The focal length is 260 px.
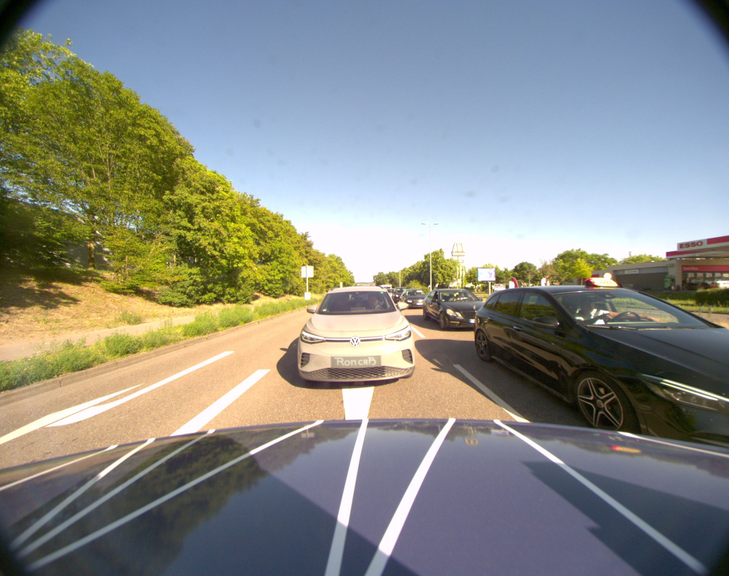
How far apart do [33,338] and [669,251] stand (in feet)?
192

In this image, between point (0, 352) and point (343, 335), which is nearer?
point (343, 335)

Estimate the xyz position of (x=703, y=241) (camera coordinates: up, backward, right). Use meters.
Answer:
(5.09, -26.39, 34.82)

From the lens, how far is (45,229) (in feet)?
34.6

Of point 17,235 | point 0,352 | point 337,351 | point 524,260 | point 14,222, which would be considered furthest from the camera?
point 524,260

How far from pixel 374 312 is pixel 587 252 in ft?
269

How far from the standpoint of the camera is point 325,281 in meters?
68.2

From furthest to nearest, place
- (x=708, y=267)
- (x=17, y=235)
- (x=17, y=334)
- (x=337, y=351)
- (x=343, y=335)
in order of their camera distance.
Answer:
(x=708, y=267), (x=17, y=235), (x=17, y=334), (x=343, y=335), (x=337, y=351)

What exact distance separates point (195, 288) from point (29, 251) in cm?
618

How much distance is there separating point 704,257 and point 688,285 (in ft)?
16.1

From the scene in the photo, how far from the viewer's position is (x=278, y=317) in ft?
51.4

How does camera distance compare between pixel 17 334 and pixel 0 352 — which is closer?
pixel 0 352

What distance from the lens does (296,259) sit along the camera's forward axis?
104 feet

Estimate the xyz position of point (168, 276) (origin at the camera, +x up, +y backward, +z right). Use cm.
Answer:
(77, -1409, -1089)

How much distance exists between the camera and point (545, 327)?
388 centimetres

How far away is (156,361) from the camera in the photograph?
6.58 metres

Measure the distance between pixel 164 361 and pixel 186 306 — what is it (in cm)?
1000

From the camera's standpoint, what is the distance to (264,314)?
45.4ft

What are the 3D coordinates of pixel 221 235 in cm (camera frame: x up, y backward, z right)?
(358, -1657, -936)

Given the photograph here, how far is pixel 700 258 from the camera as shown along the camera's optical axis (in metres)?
34.4

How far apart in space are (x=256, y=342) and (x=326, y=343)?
5939 mm

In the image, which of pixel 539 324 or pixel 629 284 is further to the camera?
pixel 629 284

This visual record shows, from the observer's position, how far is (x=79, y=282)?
12.6 meters
